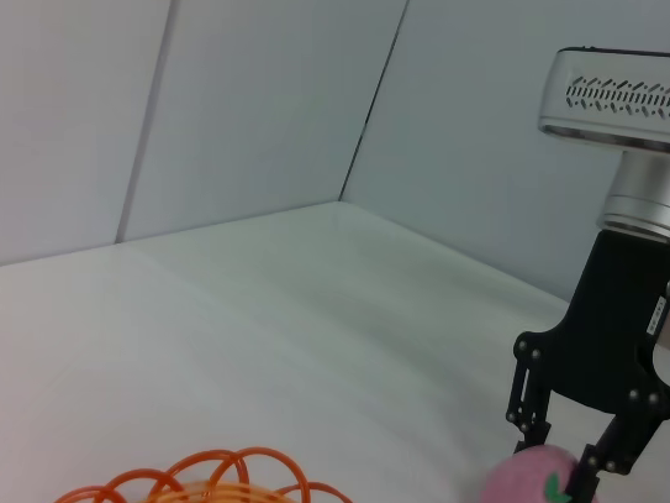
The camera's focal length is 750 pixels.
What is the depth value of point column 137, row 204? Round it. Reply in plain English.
Point column 137, row 204 sits 0.62 m from the camera.
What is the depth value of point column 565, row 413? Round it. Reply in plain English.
Point column 565, row 413 sits 0.58 m from the camera.
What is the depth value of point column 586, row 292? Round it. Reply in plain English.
Point column 586, row 292 sits 0.39 m from the camera.
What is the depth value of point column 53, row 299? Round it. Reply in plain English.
Point column 53, row 299 sits 0.51 m from the camera.
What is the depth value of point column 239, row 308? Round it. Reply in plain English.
Point column 239, row 308 sits 0.58 m from the camera.
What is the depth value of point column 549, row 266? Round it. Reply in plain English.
Point column 549, row 266 sits 0.83 m from the camera.
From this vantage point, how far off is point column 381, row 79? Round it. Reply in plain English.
The image puts point column 381, row 79 at a depth of 0.88 m.
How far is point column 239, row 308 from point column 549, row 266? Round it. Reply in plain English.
Between point column 239, row 308 and point column 549, row 266, the distance is 0.40 m.
